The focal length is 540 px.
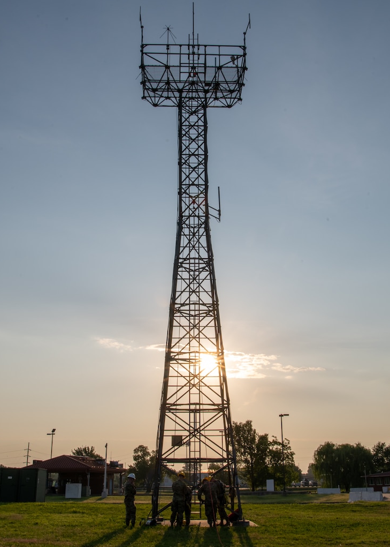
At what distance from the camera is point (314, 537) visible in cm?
1549

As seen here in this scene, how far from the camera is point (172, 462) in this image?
2075 centimetres

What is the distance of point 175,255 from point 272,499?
2612cm

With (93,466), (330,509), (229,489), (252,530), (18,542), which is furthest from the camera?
(93,466)

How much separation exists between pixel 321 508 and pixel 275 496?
25109 mm

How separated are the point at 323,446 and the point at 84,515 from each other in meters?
52.5

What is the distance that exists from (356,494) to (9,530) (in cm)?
2420

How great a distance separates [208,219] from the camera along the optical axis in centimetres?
2437

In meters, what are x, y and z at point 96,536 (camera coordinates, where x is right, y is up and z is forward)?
(-2.79, -7.39, 15.25)

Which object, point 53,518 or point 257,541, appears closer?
point 257,541

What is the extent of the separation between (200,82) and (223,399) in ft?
49.6

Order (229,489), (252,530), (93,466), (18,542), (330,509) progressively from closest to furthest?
(18,542)
(252,530)
(229,489)
(330,509)
(93,466)

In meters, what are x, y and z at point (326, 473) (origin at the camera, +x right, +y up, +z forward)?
(16.02, -24.34, 65.98)

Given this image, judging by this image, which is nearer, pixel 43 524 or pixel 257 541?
pixel 257 541

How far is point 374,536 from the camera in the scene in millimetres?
15534

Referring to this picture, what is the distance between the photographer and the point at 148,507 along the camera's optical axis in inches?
1015

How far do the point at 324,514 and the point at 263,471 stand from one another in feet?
166

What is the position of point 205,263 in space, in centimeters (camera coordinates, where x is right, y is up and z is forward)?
(45, 45, 2386)

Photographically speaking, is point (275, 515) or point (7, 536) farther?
point (275, 515)

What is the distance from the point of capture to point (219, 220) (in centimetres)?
2495

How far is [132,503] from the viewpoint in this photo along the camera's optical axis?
57.9 feet

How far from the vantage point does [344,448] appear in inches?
2627

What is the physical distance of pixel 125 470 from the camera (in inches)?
2247
